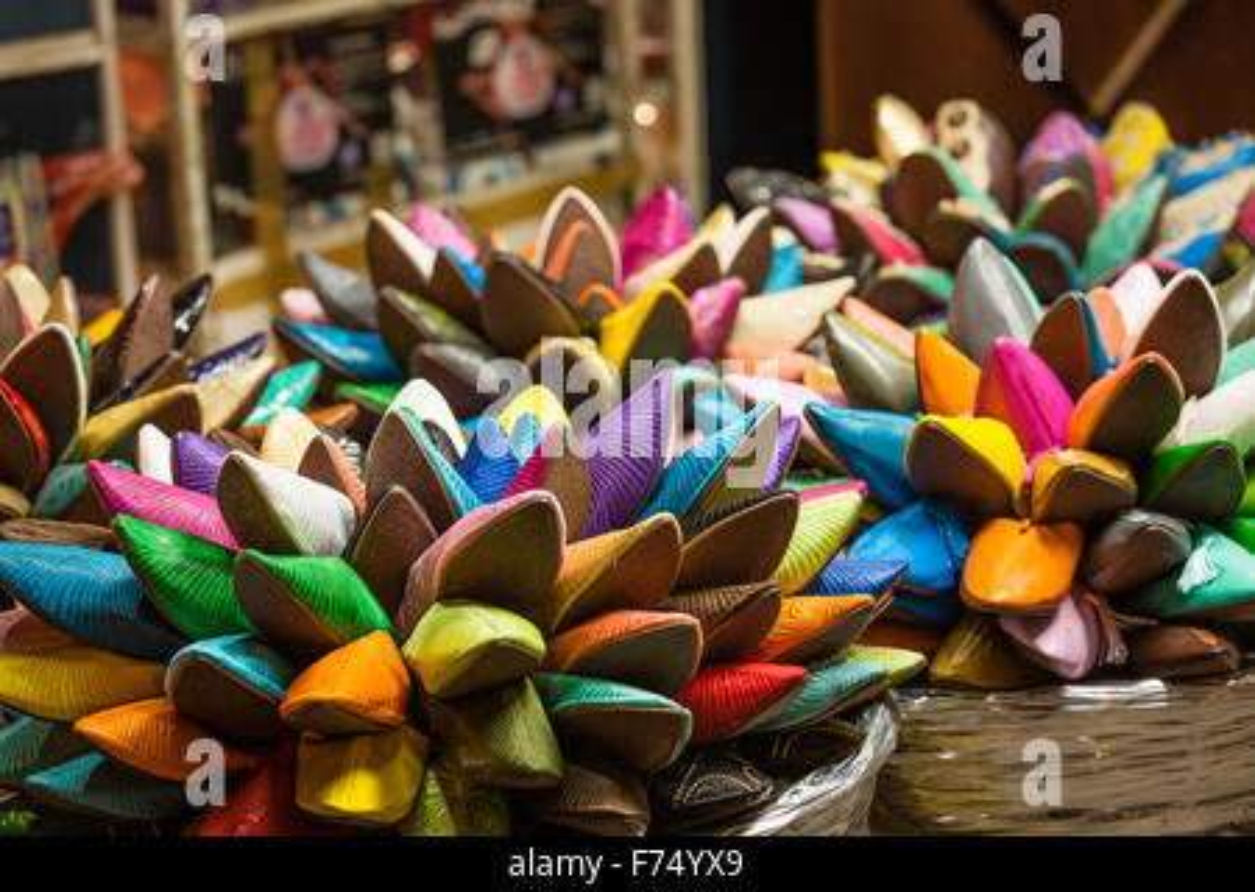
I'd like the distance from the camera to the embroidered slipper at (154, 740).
Roughly 145.4 centimetres from the viewpoint.

